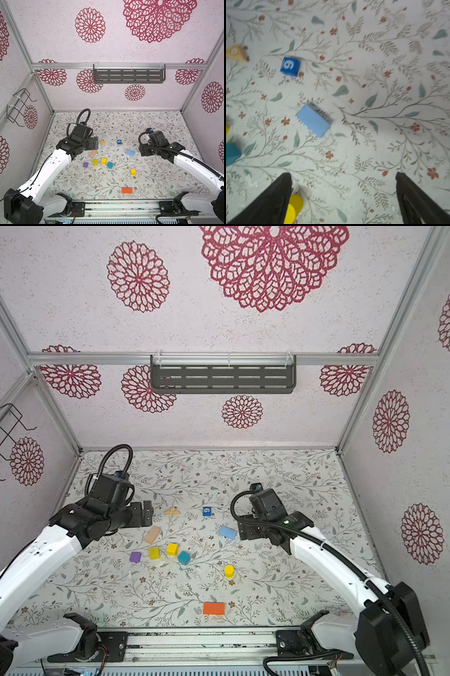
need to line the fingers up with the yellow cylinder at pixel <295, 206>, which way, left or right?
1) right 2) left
2) left
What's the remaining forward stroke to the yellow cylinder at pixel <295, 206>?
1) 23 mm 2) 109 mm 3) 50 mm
3) 50 mm
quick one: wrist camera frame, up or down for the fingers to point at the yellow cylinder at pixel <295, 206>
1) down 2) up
1) down
